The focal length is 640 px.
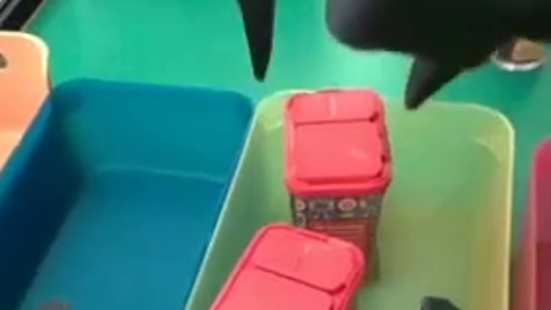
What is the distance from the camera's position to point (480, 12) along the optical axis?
0.17 m

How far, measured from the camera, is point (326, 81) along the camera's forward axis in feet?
1.69

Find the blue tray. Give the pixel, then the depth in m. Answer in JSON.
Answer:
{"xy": [123, 237], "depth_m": 0.394}

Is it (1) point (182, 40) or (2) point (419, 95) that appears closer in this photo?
(2) point (419, 95)

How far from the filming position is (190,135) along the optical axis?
420 mm

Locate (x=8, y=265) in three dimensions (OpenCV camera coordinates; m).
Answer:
(-0.149, 0.061, 0.338)

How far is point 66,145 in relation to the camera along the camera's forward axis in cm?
41.3

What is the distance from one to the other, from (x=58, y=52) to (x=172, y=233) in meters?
0.27

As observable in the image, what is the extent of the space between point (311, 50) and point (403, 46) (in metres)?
0.37

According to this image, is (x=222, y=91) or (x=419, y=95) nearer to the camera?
(x=419, y=95)

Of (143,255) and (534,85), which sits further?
(534,85)

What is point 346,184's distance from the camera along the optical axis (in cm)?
28.9

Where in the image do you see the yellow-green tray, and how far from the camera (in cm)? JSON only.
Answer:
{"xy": [467, 158], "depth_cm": 37.7}

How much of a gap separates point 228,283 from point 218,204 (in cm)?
14.4

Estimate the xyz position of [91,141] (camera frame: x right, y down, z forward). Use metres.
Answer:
(-0.127, -0.010, 0.433)

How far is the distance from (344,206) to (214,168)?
15.5 cm

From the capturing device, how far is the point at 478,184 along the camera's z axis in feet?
1.24

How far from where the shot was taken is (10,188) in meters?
0.34

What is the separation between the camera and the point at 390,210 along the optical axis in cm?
38.5
